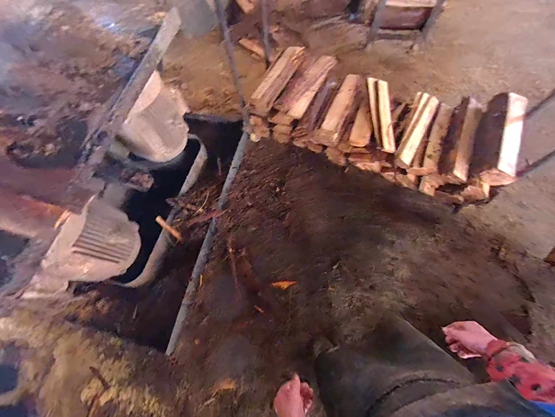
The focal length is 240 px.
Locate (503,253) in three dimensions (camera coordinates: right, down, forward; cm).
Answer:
(117.8, 23.4, 122.7)

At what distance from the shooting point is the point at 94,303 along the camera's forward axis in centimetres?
129.6

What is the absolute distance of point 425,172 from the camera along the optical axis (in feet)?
3.982

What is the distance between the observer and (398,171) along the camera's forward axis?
126.8cm

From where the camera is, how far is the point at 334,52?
7.037 ft

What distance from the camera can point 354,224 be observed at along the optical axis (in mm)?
1446

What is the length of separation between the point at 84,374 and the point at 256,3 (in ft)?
9.013

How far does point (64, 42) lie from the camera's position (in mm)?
866

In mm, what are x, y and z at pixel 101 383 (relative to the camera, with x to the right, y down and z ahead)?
(-883, 878, 1183)

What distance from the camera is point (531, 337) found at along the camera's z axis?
41.58 inches

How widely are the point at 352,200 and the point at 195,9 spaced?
78.69 inches

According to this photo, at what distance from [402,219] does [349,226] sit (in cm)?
36.1

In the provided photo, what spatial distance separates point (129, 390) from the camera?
3.856 feet

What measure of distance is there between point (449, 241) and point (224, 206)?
4.350ft

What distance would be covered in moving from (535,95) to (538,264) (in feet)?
3.517

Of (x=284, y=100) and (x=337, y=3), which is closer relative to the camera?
(x=284, y=100)

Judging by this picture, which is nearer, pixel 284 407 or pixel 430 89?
pixel 284 407

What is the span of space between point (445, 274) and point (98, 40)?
1.893m

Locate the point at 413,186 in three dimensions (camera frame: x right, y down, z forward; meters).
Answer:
(0.744, -0.122, 1.286)

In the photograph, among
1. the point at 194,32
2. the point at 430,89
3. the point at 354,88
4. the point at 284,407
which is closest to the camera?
the point at 284,407

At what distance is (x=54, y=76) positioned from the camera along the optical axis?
31.51 inches

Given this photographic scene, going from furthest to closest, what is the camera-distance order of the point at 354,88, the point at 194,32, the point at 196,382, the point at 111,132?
the point at 194,32 > the point at 354,88 > the point at 196,382 > the point at 111,132

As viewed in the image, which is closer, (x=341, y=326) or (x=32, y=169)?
(x=32, y=169)
